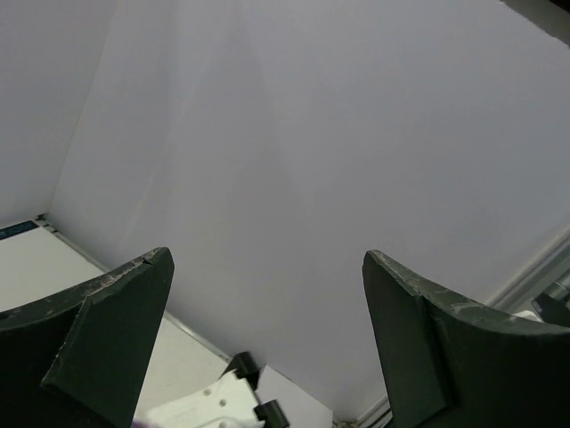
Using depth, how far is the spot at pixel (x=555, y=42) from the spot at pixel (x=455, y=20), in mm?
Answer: 165 millimetres
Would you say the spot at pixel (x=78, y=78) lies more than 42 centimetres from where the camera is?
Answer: yes
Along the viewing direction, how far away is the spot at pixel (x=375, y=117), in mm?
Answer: 686 millimetres
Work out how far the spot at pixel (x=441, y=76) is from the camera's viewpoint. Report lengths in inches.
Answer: 25.0 inches
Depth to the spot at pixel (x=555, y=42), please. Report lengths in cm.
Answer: 58.3 centimetres
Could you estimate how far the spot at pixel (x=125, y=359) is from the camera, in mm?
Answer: 108 millimetres
